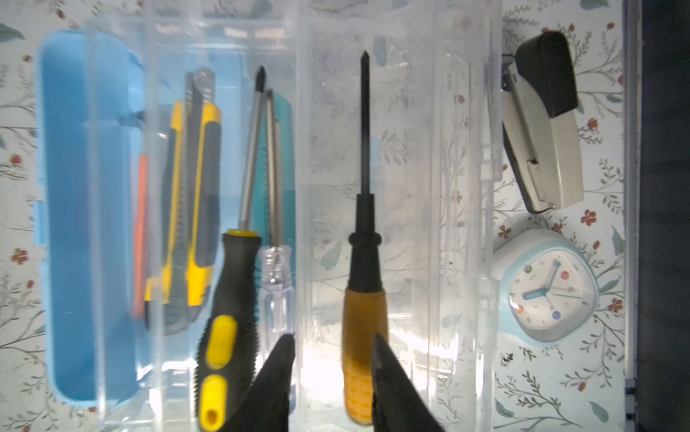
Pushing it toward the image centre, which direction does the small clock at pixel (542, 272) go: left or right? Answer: Left.
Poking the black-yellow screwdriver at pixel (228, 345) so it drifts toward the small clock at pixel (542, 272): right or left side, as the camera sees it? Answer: Left.
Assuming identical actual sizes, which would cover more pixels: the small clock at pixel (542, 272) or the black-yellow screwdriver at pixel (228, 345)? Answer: The black-yellow screwdriver.
